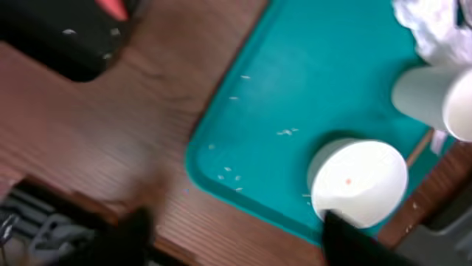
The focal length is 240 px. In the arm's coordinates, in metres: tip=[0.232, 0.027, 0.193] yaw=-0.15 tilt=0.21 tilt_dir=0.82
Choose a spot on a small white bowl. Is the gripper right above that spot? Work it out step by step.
Small white bowl: at (358, 170)
Spot straight below the gripper: (216, 115)
Offset right in the picture ~ 0.191 m
Offset up in the picture ~ -0.078 m
Picture right, in the arm's axes = (cos(yaw), sin(yaw)) = (cos(-0.15), sin(-0.15)) = (0.989, -0.149)
Picture up, in the arm's axes = (-sin(yaw), cos(yaw)) = (0.149, 0.989)
Move = offset right * picture right + offset up * picture up = 0.191 * (0.989, -0.149) + (-0.078) * (0.149, 0.989) = (0.177, -0.106) m
Goal = tip + move = (0.232, 0.027) + (0.177, -0.106) = (0.409, -0.079) m
Length of the move = sqrt(0.177**2 + (-0.106)**2) = 0.206 m
Lined up (within 0.02 m)? 0.206 >= 0.02, so no
